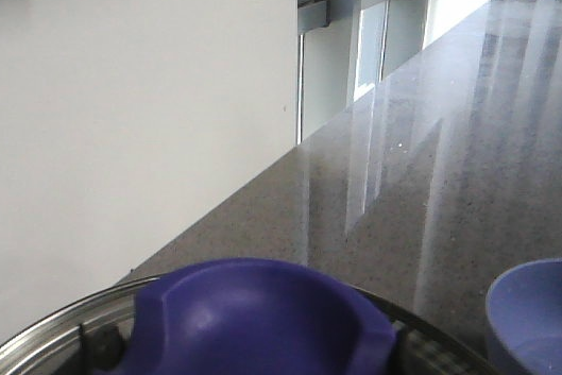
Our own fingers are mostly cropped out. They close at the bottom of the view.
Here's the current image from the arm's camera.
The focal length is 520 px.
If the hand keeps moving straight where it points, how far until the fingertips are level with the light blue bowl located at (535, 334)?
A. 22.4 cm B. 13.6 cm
A
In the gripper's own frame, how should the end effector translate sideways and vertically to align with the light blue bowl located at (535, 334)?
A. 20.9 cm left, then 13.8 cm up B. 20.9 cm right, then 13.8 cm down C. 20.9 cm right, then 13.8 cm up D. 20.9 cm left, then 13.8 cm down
B
